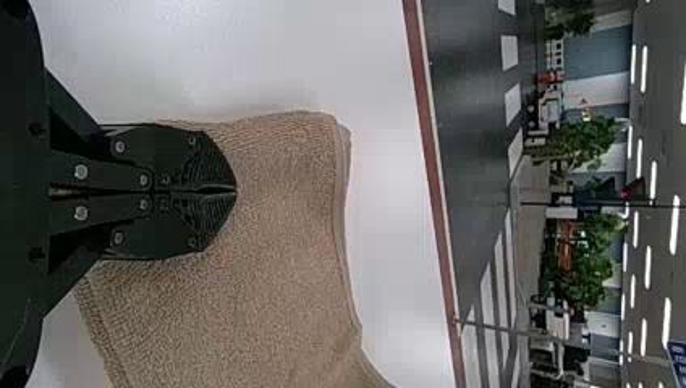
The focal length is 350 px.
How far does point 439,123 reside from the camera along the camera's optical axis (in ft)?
8.92

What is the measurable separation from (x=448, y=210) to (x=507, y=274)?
242.8 cm

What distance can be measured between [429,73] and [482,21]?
1766 mm

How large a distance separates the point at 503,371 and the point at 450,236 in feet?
9.29

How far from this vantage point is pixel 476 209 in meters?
3.58

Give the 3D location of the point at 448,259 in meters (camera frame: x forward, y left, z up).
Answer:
(2.968, -0.897, -0.568)

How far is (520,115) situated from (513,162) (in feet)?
3.23

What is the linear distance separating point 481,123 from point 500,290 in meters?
2.16

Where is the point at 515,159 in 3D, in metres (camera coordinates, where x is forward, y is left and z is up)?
(5.190, -2.560, 0.496)

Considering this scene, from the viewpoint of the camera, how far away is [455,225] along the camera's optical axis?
10.069 ft

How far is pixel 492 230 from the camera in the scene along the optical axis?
13.467ft

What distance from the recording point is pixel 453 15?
301.2 centimetres

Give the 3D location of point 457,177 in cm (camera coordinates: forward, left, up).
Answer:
(309.1, -100.5, 13.7)

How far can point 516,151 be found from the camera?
525.5 centimetres

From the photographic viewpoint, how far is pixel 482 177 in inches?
148.41

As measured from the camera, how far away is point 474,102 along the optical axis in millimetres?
3522

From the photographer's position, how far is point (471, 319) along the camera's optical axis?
3431 millimetres
